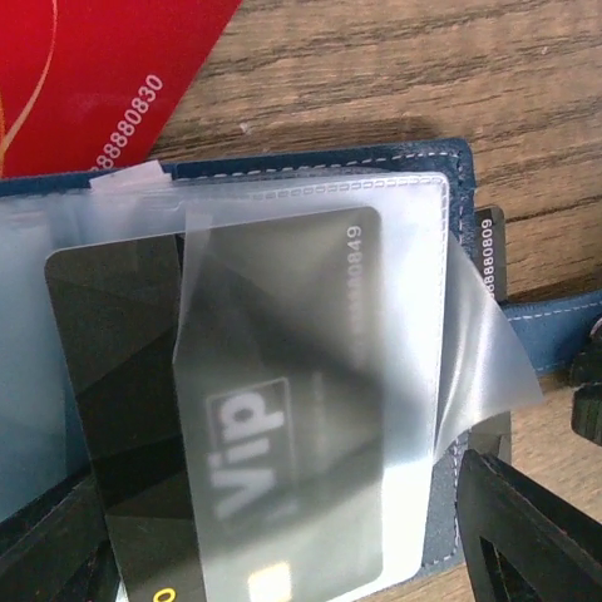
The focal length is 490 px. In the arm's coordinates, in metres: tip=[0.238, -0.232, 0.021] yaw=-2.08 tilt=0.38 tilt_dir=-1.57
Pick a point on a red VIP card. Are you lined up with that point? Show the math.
Red VIP card: pixel (5, 88)
Where the gripper would land: (294, 484)
Offset right in the image ≈ -0.043 m
Offset up in the image ≈ 0.071 m
Image right, in the arm's axes = (cos(yaw), sin(yaw)) = (cos(-2.08), sin(-2.08)) = (-0.487, -0.873)
Image up, in the arm's axes = (-sin(yaw), cos(yaw)) = (0.873, -0.487)
Move = offset right × image right + offset up × image up = -0.043 × (-0.487, -0.873) + 0.071 × (0.873, -0.487) = (0.083, 0.003) m
Target = tip + move = (0.238, -0.232) + (0.083, 0.003) = (0.321, -0.229) m
Distance to move = √(0.083² + 0.003²) = 0.083 m
Lined up (within 0.02 m)? 0.083 ≥ 0.02, so no
